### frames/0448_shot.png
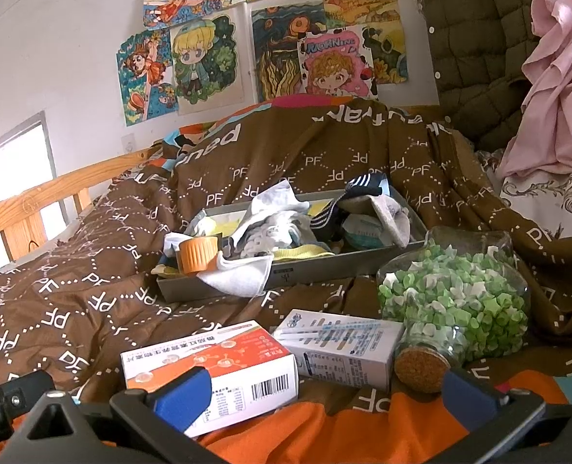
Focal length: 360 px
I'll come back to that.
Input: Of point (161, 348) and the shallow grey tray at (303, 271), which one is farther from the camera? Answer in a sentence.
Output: Of the shallow grey tray at (303, 271) and point (161, 348), the more distant from the viewpoint is the shallow grey tray at (303, 271).
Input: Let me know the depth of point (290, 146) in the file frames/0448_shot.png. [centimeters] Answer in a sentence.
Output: The z-distance from the camera to point (290, 146) in the file frames/0448_shot.png is 77.0 cm.
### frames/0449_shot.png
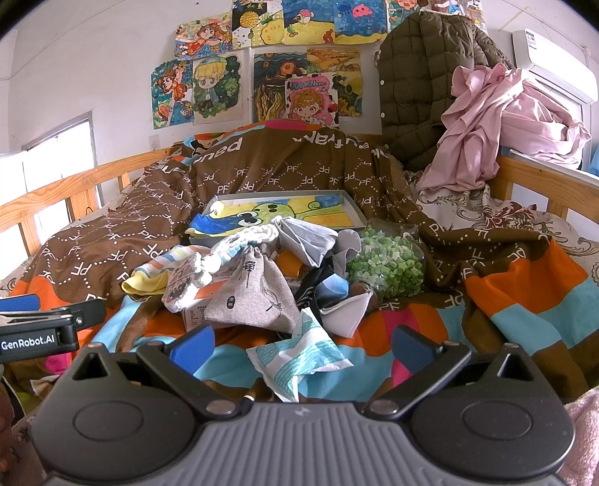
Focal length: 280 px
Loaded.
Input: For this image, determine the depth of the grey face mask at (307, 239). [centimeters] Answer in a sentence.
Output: From the viewpoint of this photo, the grey face mask at (307, 239) is 38.3 cm away.
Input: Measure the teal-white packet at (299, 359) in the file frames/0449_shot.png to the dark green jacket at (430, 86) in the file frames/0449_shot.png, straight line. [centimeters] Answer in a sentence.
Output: In the real scene, the teal-white packet at (299, 359) in the file frames/0449_shot.png and the dark green jacket at (430, 86) in the file frames/0449_shot.png are separated by 95.0 cm, point to point.
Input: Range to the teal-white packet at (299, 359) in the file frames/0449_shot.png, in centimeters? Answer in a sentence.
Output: From the lens, the teal-white packet at (299, 359) in the file frames/0449_shot.png is about 21.9 cm away.
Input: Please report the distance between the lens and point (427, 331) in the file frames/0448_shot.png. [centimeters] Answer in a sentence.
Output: The distance from the camera to point (427, 331) in the file frames/0448_shot.png is 25.2 cm.
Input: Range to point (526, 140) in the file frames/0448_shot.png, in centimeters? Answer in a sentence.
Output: The distance from the camera to point (526, 140) in the file frames/0448_shot.png is 50.3 cm.
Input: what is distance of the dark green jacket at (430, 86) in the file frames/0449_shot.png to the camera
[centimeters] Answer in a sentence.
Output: The dark green jacket at (430, 86) in the file frames/0449_shot.png appears at a camera distance of 73.5 cm.
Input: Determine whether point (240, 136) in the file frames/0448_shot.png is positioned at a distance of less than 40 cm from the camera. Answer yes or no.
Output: no
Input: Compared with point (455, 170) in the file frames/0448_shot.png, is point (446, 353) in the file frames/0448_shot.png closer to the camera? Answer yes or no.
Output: yes
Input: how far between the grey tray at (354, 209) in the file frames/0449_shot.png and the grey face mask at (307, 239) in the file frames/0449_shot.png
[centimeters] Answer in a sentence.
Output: The Euclidean distance from the grey tray at (354, 209) in the file frames/0449_shot.png to the grey face mask at (307, 239) in the file frames/0449_shot.png measures 30.2 cm.
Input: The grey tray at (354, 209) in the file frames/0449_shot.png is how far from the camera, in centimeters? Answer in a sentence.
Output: The camera is separated from the grey tray at (354, 209) in the file frames/0449_shot.png by 64.6 cm.
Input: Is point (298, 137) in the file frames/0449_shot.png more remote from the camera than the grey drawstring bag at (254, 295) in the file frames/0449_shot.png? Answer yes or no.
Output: yes
